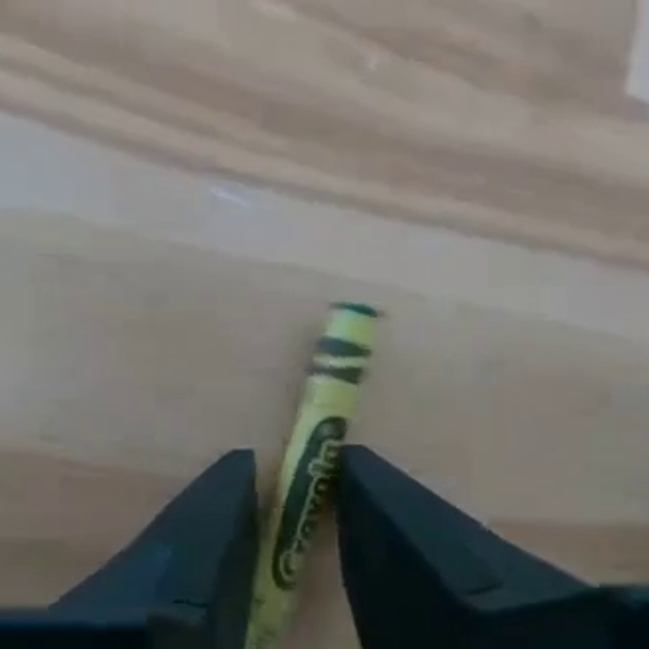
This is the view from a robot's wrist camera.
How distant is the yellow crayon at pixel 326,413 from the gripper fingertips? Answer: Distance is 0.018 metres.
